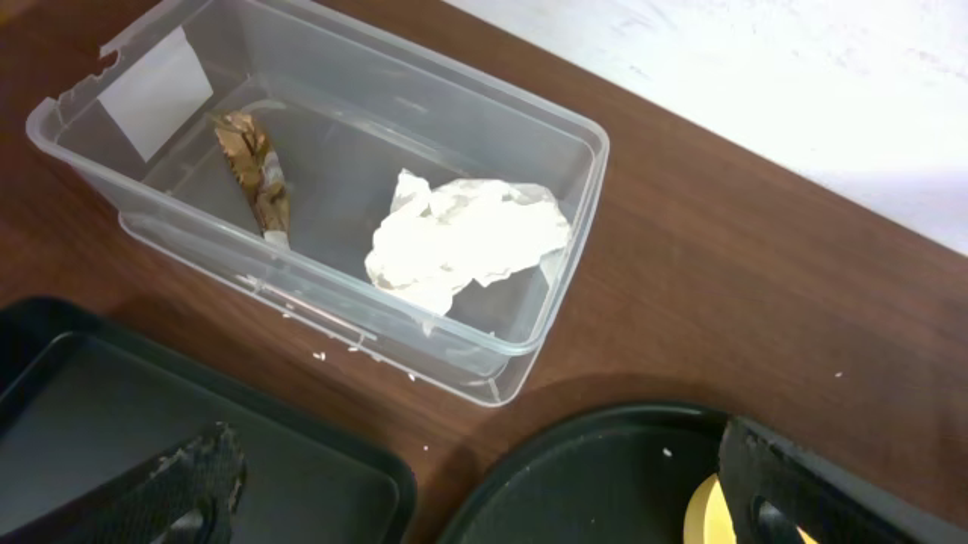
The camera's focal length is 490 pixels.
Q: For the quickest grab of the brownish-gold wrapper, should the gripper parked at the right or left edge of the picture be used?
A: left
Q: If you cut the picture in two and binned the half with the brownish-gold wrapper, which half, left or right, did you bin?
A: left
